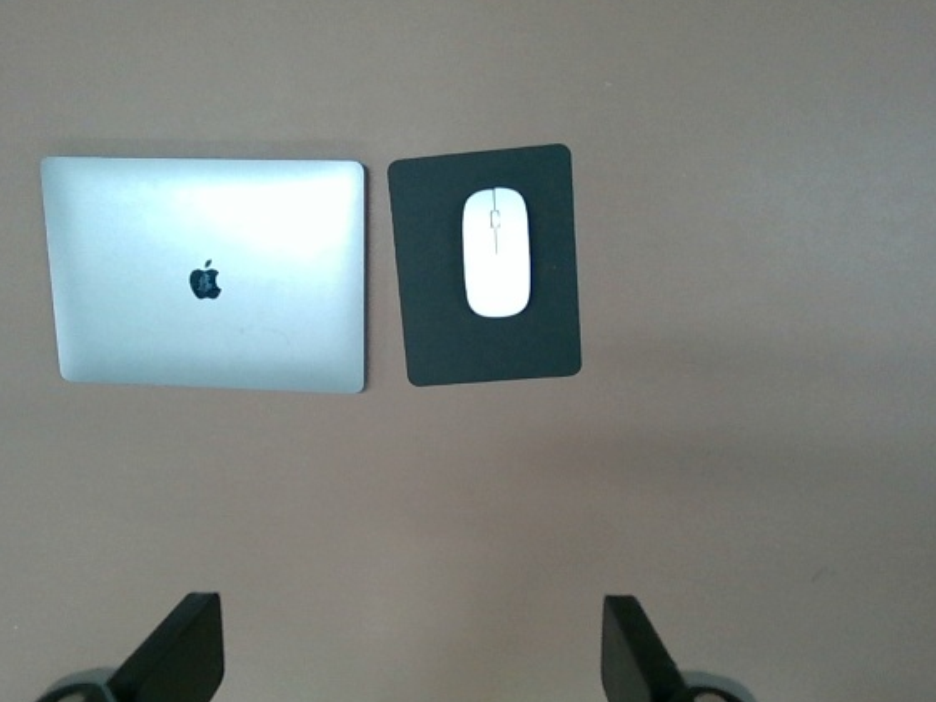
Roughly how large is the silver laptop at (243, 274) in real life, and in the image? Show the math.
True size ≈ 30.5 cm
Endpoints: (50, 271), (364, 277)
Size in the image = √((364 − 50)² + (277 − 271)²) = 314 px
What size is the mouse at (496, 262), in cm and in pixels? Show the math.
True size ≈ 11.3 cm
Endpoints: (496, 187), (496, 317)
Size in the image = 317 − 187 = 130 px
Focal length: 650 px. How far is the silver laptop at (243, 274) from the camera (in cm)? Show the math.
Distance = focal length × true size ÷ size in the image = 650 × 30.5 ÷ 314 = 63.1 cm
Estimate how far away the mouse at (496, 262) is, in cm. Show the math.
Distance = focal length × true size ÷ size in the image = 650 × 11.3 ÷ 130 = 56.5 cm
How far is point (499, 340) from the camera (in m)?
0.604
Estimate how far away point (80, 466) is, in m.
0.654
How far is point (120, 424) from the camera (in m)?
0.642
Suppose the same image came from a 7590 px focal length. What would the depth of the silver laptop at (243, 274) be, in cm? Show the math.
Distance = focal length × true size ÷ size in the image = 7590 × 30.5 ÷ 314 = 737.2 cm
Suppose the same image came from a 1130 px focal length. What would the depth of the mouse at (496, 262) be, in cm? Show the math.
Distance = focal length × true size ÷ size in the image = 1130 × 11.3 ÷ 130 = 98.2 cm
